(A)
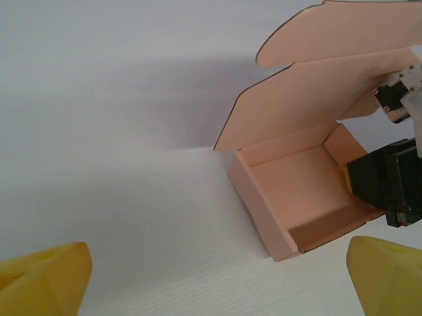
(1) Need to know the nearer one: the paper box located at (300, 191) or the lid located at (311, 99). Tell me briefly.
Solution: The lid, it seems.
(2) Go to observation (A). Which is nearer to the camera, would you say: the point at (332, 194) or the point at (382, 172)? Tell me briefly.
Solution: The point at (382, 172).
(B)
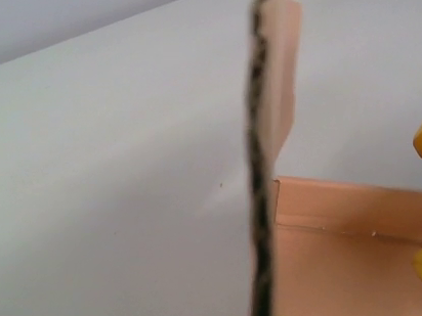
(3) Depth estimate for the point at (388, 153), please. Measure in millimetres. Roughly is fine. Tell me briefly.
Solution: Around 393 millimetres.
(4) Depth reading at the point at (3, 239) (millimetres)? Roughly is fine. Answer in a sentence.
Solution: It's roughly 326 millimetres from the lens.
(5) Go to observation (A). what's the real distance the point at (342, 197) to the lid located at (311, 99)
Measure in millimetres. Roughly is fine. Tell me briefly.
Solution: Looks like 146 millimetres.
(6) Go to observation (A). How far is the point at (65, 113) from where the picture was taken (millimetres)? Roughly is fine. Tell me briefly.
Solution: 266 millimetres.
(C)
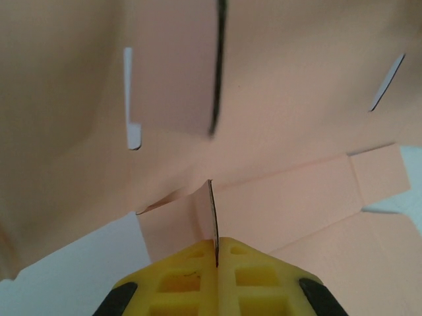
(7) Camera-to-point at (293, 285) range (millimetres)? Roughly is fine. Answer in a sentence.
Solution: It's about 61 millimetres away.
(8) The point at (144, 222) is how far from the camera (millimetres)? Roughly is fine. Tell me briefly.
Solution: Maybe 171 millimetres.
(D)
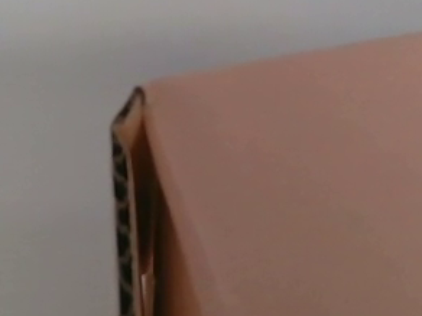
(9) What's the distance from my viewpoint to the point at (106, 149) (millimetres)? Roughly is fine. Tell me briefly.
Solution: Somewhere near 258 millimetres.
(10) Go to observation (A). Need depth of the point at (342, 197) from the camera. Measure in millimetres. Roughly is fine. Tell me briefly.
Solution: 304 millimetres.
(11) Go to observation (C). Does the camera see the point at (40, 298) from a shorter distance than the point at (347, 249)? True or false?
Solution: True
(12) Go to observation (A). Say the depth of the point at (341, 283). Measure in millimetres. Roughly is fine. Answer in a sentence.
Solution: It's about 262 millimetres away.
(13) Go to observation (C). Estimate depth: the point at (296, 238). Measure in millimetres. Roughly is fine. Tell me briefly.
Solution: About 179 millimetres.
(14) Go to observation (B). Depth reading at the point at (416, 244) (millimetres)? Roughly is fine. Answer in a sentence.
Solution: It's 306 millimetres away.
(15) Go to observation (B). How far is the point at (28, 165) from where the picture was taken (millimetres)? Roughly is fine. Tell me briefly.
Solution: Maybe 388 millimetres.
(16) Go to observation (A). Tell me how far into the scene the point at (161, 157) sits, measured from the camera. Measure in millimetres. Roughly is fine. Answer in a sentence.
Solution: I'd say 273 millimetres.
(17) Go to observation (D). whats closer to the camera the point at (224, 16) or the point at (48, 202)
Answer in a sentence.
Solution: It's the point at (48, 202).
